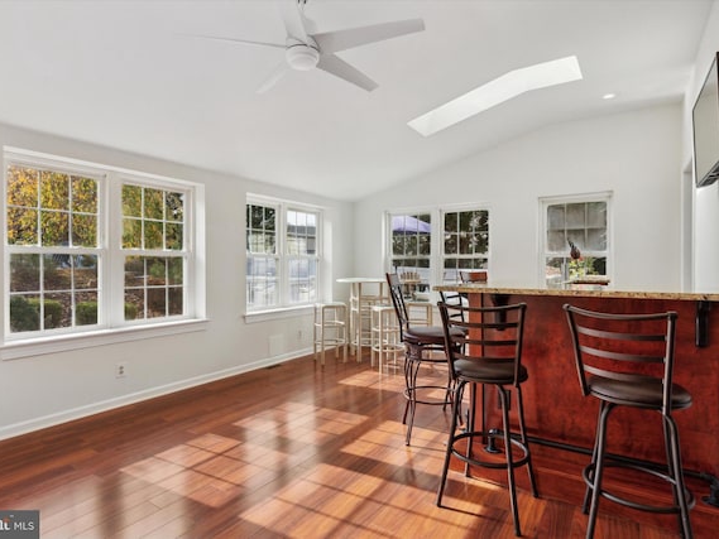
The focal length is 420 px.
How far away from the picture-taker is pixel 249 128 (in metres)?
3.84

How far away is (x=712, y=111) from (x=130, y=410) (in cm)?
465

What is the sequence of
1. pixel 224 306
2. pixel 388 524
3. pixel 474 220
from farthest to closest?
pixel 474 220 > pixel 224 306 > pixel 388 524

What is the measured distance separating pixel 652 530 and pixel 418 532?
43.1 inches

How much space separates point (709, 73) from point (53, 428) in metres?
5.04

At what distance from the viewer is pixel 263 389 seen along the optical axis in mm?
4247

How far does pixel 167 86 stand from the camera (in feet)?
9.86

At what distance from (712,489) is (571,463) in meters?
0.58

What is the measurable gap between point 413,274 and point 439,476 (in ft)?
12.6

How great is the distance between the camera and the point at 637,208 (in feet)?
15.0

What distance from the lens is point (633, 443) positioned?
2160 millimetres

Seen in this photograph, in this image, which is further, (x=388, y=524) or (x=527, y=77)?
(x=527, y=77)

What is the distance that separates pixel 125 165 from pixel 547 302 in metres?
3.64

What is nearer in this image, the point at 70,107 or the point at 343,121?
the point at 70,107

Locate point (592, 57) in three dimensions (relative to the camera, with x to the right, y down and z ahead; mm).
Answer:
(1933, -1767, 3507)

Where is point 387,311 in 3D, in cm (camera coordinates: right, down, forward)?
(34, 51, 518)

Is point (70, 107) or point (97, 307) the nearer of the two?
point (70, 107)

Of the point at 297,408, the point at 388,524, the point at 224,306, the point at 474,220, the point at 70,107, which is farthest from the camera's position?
the point at 474,220

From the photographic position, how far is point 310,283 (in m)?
6.19

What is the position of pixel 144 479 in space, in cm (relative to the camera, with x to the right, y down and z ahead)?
(-128, 124, 248)

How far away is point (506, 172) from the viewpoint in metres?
5.33

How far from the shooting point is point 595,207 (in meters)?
4.89

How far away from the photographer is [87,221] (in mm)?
3653
